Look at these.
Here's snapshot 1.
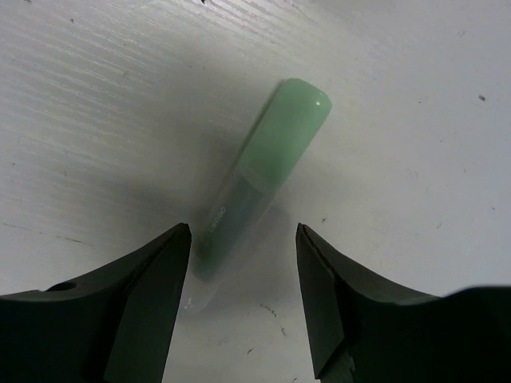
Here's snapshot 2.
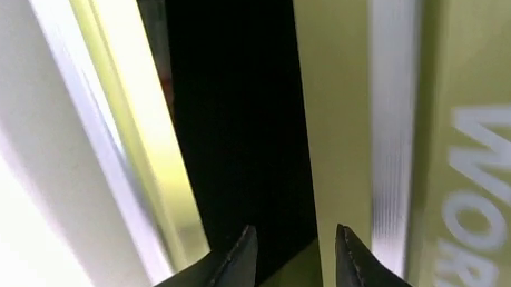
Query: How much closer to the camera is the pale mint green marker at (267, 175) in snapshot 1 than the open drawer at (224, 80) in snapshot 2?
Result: 5.3cm
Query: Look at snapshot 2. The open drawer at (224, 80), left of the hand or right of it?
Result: left
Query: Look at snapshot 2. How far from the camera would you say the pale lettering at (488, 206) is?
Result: 10.8cm
